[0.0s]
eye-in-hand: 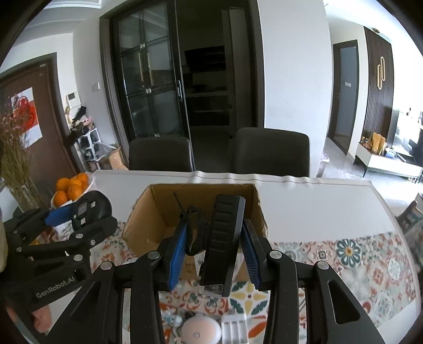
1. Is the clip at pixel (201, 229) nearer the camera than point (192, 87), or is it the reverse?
the clip at pixel (201, 229)
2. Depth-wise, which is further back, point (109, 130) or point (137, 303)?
point (109, 130)
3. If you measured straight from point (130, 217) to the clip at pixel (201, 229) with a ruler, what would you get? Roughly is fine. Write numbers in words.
two hundred twenty-five millimetres
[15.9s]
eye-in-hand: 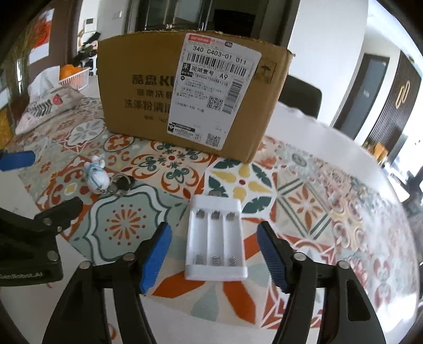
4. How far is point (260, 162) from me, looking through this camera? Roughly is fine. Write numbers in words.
two hundred twenty-seven millimetres
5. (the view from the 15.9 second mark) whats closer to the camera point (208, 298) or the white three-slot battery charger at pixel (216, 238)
point (208, 298)
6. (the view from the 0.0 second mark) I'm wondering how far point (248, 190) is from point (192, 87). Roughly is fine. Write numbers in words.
three thousand two hundred sixty millimetres
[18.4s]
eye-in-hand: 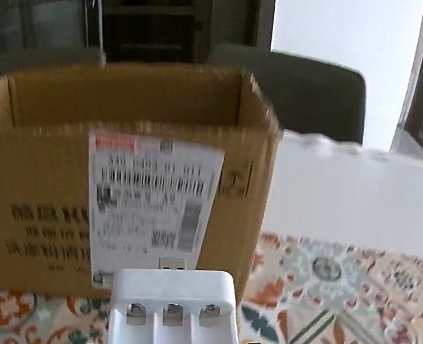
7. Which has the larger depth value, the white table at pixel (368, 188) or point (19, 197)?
the white table at pixel (368, 188)
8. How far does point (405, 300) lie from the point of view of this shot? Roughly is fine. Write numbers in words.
two hundred ninety-six millimetres
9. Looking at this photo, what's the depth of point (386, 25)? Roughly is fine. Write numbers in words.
one thousand two hundred thirty-five millimetres
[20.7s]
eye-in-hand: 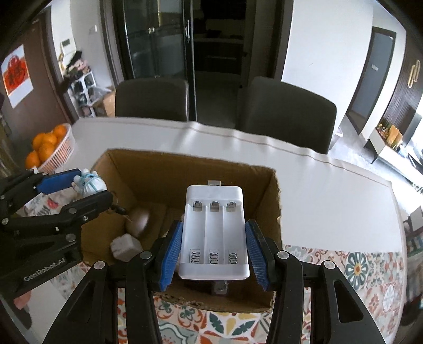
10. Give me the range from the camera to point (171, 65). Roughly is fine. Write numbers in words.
one thousand one hundred fifty millimetres
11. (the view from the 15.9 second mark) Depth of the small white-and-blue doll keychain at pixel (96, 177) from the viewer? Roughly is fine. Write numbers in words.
one hundred twenty-nine millimetres
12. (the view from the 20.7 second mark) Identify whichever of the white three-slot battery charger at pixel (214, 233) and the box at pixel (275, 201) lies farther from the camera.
the box
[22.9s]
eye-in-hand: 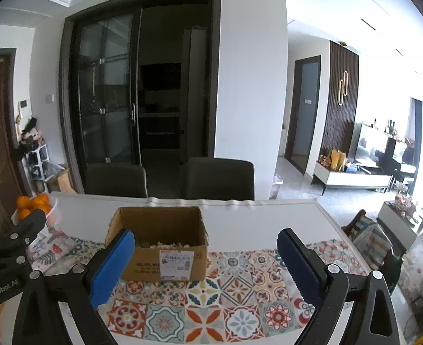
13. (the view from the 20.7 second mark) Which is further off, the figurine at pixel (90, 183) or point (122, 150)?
point (122, 150)
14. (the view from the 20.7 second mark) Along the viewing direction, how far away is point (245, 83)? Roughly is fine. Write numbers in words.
one thousand two hundred seventy millimetres
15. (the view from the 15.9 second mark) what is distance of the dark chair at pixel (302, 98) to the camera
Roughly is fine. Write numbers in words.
five hundred seventy-eight millimetres
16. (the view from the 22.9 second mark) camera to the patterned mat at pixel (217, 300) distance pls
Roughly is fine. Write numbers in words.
three hundred seventy-two millimetres
